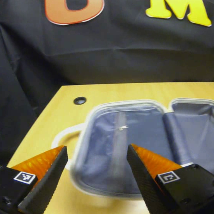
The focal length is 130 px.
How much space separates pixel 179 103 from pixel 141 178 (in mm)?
325

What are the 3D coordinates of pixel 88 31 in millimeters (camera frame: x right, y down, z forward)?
(-77, -353, 423)

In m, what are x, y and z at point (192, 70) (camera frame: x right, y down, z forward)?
(0.442, -0.198, 0.504)

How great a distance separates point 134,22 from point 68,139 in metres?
0.536

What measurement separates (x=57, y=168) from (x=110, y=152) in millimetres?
150

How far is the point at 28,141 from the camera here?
1.030 ft

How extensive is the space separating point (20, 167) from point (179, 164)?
0.240 meters

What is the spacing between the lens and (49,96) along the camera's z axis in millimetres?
663

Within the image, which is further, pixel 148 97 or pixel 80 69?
pixel 80 69

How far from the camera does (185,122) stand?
1.074 ft

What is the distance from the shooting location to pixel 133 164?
0.396 feet

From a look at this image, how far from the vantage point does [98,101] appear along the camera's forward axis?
48.0 centimetres

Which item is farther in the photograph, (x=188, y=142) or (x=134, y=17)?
(x=134, y=17)

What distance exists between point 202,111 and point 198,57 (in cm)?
33.7

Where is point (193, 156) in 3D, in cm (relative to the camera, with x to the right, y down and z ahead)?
(21.6, 14.7, 22.9)

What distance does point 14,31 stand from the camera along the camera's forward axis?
0.369 metres

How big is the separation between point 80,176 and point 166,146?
18.2 cm

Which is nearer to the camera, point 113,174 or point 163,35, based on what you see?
point 113,174

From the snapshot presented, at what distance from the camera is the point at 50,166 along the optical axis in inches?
3.60

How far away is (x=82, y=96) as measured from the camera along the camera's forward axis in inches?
20.40

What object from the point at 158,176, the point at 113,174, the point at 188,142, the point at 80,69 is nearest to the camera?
the point at 158,176

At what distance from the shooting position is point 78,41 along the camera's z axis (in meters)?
0.455

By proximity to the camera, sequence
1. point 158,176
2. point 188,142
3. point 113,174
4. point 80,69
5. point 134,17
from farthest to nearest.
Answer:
point 80,69 > point 134,17 > point 188,142 > point 113,174 > point 158,176
